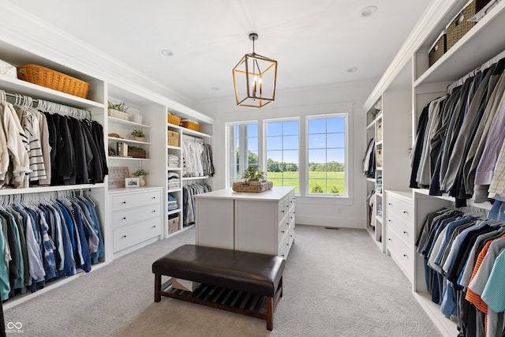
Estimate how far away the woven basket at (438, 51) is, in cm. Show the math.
Edges: (444, 30), (429, 67)
Physical size ≈ 30.7 cm
Size in pixels = √((444 - 429)² + (67 - 30)²) = 40 px
Focal length ≈ 210 px
Depth = focal length · physical size / size in pixels = 210 · 30.7 / 40 = 161.2 cm
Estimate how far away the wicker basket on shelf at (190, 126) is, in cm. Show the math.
Edges: (181, 122), (200, 128)
Physical size ≈ 41.3 cm
Size in pixels = √((200 - 181)² + (128 - 122)²) = 20 px
Depth = focal length · physical size / size in pixels = 210 · 41.3 / 20 = 433.6 cm
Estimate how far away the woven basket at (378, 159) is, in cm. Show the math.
Edges: (378, 148), (378, 167)
Physical size ≈ 27.0 cm
Size in pixels = 167 - 148 = 19 px
Depth = focal length · physical size / size in pixels = 210 · 27.0 / 19 = 298.4 cm
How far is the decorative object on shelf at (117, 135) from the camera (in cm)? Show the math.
Edges: (107, 135), (124, 137)
Physical size ≈ 23.6 cm
Size in pixels = √((124 - 107)² + (137 - 135)²) = 17 px
Depth = focal length · physical size / size in pixels = 210 · 23.6 / 17 = 291.5 cm
